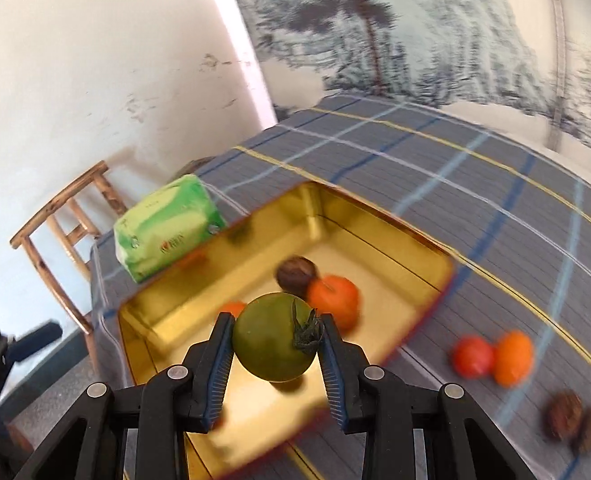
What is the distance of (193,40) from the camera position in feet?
2.503

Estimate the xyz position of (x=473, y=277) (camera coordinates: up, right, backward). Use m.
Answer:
(-0.033, 0.165, -0.215)

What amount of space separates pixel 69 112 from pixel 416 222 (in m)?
0.994

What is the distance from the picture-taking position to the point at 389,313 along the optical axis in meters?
0.214

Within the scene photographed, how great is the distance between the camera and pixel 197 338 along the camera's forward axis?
23.1 cm

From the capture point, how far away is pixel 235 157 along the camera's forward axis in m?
0.480

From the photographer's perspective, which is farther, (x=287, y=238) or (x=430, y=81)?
(x=430, y=81)

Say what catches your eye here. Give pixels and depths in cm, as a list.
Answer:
- green tomato (273, 339): 9.8 cm

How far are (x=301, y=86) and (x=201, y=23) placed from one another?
1.517 ft

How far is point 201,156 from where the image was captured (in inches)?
39.75

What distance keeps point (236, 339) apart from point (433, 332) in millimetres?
164

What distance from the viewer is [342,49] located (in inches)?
25.53

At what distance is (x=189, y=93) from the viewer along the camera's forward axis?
86.1 cm

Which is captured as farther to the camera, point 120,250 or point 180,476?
point 120,250

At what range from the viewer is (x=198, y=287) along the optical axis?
0.854ft

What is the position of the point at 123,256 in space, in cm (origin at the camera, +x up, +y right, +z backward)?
(-1.9, -20.2, -28.1)

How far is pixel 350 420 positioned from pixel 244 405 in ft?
0.499

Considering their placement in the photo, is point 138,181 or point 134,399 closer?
point 134,399
